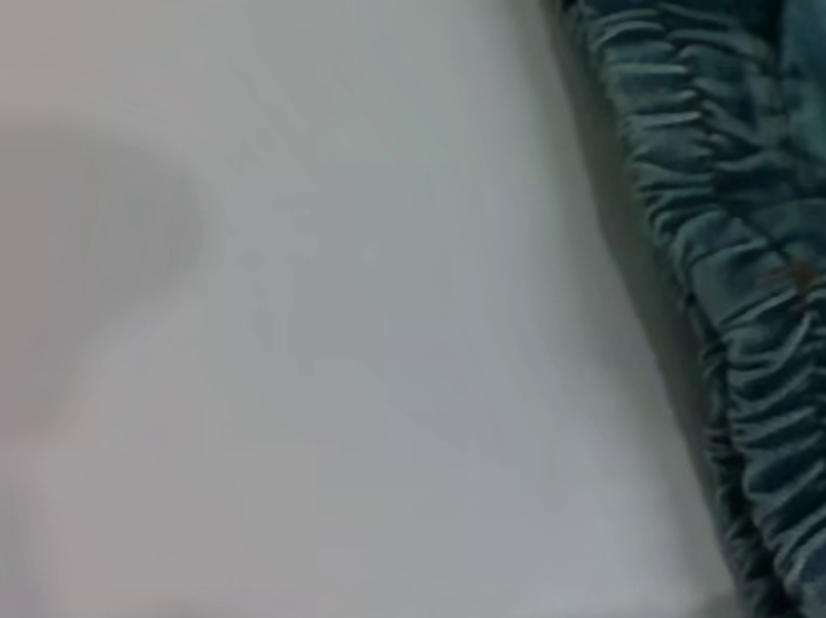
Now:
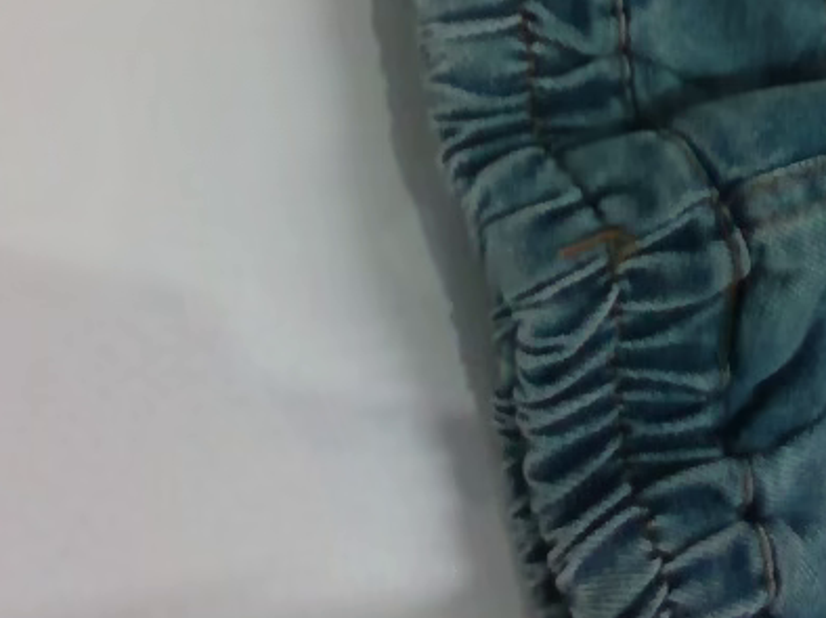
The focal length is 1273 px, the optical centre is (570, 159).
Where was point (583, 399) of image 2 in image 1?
[790, 416]
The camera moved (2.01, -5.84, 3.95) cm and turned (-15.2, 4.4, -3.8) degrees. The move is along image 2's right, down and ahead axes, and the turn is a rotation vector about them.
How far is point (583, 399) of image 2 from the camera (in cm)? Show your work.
Same point in image 1: (790, 416)
Lens distortion: small
Corrected for the turn = (790, 416) rotated by (15.2, -4.4, 3.8) degrees = (681, 84)
Disparity in y = 84 − 399 = -315 px
Pixels from centre = 84 − 159 = -75 px
Depth = (focal length × move down − pixels from centre × move ahead) / disparity = (1273 × (-5.84) − (-75) × 3.95) / (-315) = (-7434.32 − (-296.25)) / (-315) = -7138.07 / (-315) = 22.7 cm
